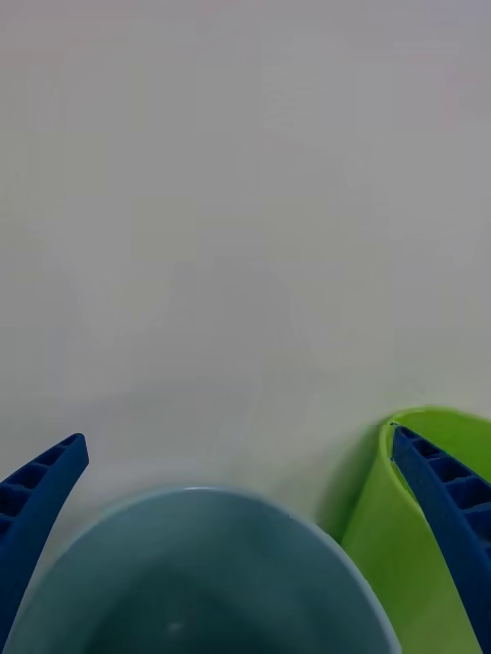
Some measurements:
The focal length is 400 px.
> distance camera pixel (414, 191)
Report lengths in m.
It's roughly 0.214 m from the lens.
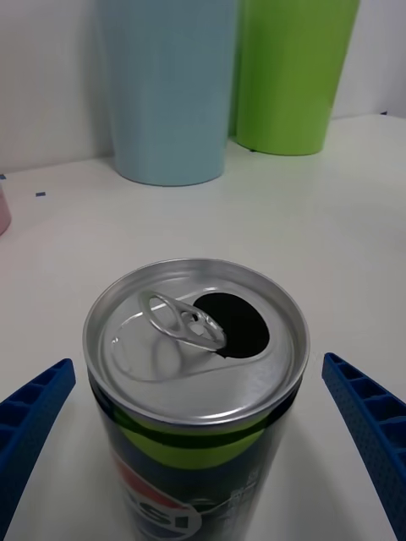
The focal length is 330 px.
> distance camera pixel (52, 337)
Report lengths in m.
It's roughly 0.209 m from the lens.
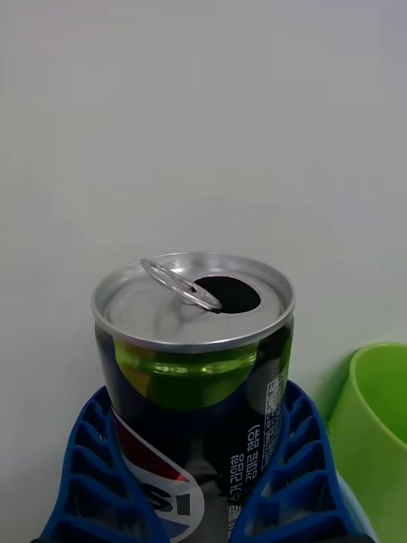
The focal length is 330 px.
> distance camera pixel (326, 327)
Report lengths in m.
It's roughly 0.283 m from the lens.
